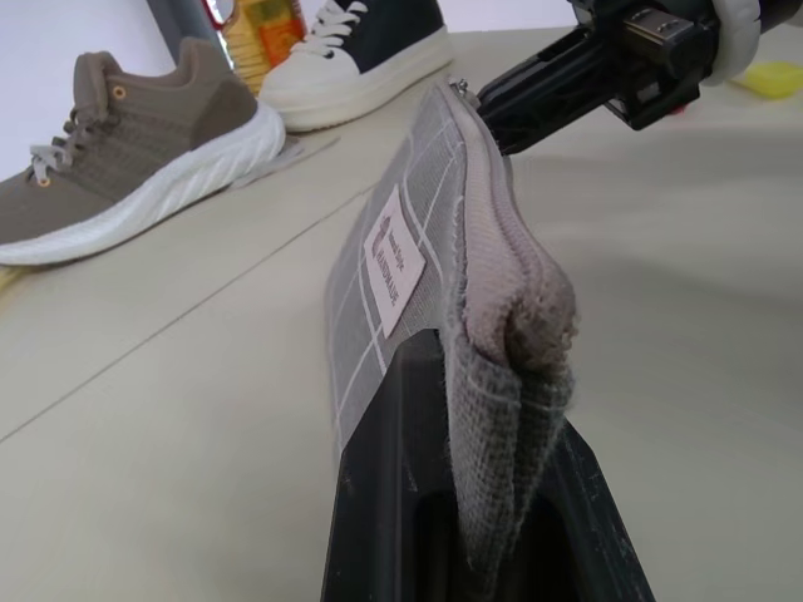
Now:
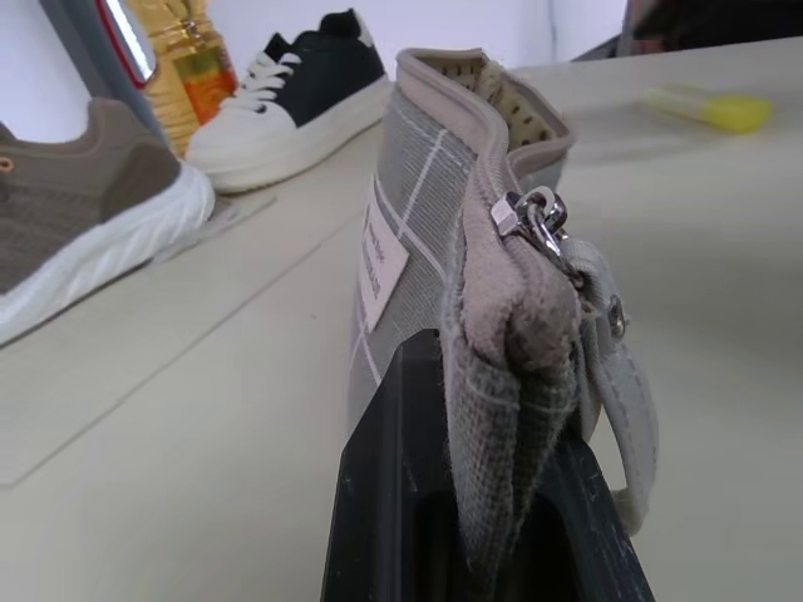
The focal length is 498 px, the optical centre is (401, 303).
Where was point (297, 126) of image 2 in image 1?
[361, 72]
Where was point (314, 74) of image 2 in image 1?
[377, 24]
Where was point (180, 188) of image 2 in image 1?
[256, 124]
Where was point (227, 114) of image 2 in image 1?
[297, 58]
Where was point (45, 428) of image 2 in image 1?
[158, 308]
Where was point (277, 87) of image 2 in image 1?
[344, 34]
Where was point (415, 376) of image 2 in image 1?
on the gripper
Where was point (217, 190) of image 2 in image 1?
[287, 127]
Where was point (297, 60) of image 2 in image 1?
[364, 9]
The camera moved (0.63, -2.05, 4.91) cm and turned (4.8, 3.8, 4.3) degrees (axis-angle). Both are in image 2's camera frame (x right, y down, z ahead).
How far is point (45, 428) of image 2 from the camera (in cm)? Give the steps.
Same point in image 1: (158, 308)
Lens distortion: small
Without the rotation = (158, 308) rotated by (-4.8, -3.8, -4.3) degrees = (117, 371)
Parallax in x = 117 − 45 = 72 px
Pixels from centre = 117 − 401 = -284 px
Depth = (focal length × move right − pixels from centre × move ahead) ÷ parallax = (498 × 0.63 − (-284) × 4.91) ÷ 72 = (313.74 − (-1394.44)) ÷ 72 = 1708.18 ÷ 72 = 23.7 cm
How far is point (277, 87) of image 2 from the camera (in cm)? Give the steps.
Same point in image 1: (344, 34)
Lens distortion: small
Without the rotation = (344, 34) rotated by (-4.8, -3.8, -4.3) degrees = (295, 89)
Parallax in x = 295 − 277 = 18 px
Pixels from centre = 295 − 401 = -106 px
Depth = (focal length × move right − pixels from centre × move ahead) ÷ parallax = (498 × 0.63 − (-106) × 4.91) ÷ 18 = (313.74 − (-520.46)) ÷ 18 = 834.2 ÷ 18 = 46.3 cm
